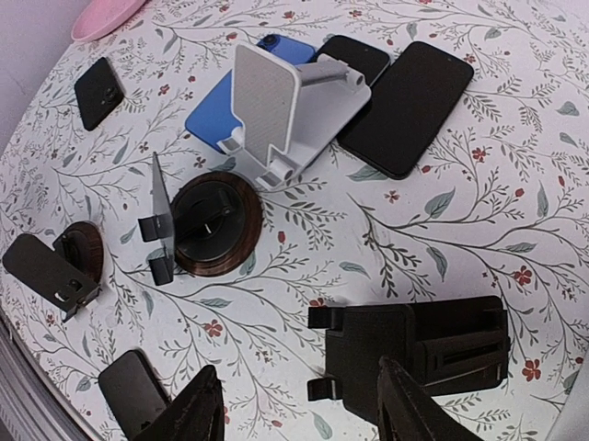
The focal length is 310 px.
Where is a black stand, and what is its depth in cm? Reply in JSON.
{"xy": [451, 344], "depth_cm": 14.9}
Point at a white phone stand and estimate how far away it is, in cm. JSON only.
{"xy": [291, 109], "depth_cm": 18.7}
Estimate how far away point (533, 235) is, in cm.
20.2
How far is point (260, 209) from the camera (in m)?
0.256
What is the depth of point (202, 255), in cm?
24.8
